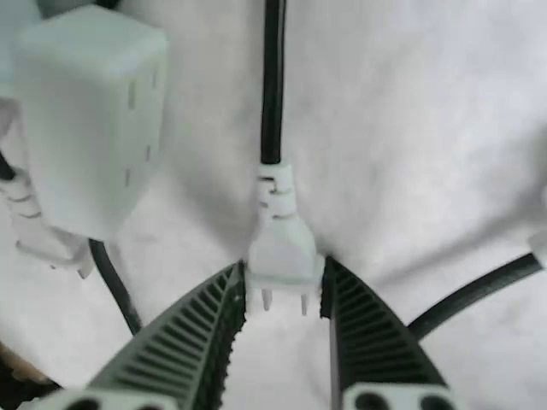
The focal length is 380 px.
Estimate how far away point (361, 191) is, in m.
0.10
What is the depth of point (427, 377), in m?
0.08
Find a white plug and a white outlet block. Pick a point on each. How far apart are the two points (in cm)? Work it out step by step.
White plug: at (285, 260), depth ≈ 11.2 cm
White outlet block: at (91, 64), depth ≈ 8.0 cm
Gap in the image plane ≈ 6.1 cm
Depth gap = 11.2 - 8.0 = 3.2 cm
Distance = sqrt(gap in the image plane^2 + depth gap^2) = sqrt(6.1^2 + 3.2^2) = 6.9 cm
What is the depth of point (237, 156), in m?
0.11
